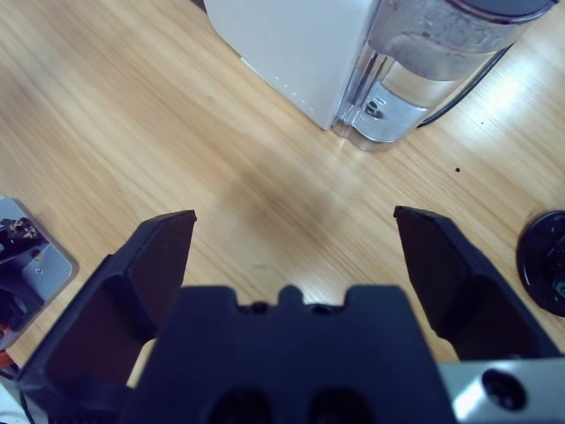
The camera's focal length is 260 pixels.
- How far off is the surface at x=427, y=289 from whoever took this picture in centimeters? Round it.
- about 9 centimeters
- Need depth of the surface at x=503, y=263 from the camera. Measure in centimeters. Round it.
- about 27 centimeters
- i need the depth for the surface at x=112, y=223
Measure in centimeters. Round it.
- about 26 centimeters
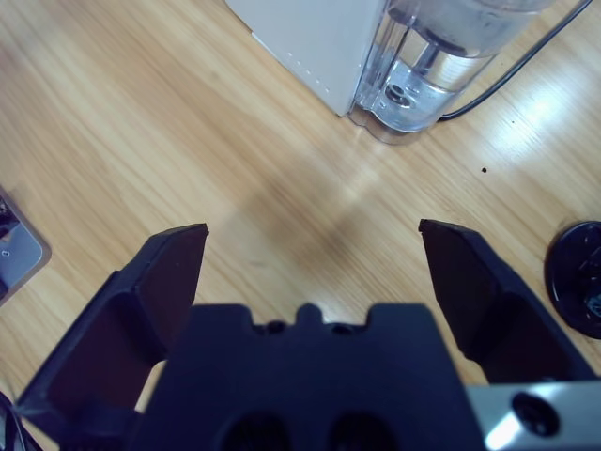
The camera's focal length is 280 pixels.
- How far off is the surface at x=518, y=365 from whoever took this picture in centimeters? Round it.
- about 7 centimeters
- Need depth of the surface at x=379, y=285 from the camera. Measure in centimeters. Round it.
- about 25 centimeters
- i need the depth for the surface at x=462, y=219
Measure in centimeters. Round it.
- about 26 centimeters
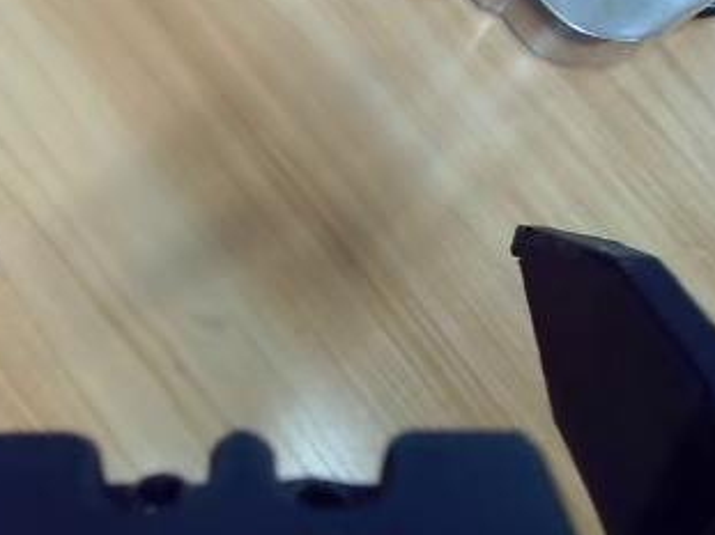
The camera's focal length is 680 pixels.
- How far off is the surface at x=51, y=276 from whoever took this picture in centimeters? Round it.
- about 24 centimeters
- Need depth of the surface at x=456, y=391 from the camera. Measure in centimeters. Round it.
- about 26 centimeters
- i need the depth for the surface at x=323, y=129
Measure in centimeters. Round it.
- about 26 centimeters
